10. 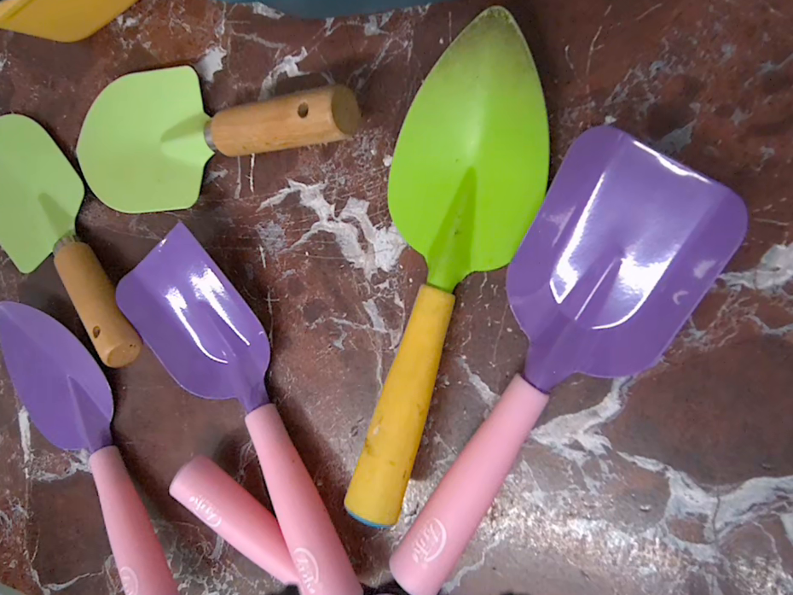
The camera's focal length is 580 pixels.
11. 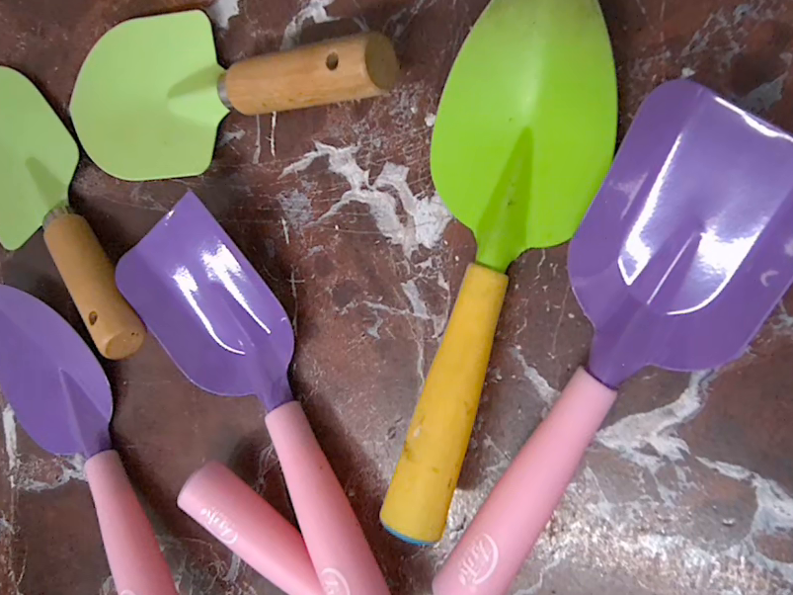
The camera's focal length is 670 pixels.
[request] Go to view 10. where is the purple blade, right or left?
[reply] Right.
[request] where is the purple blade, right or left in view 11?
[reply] Right.
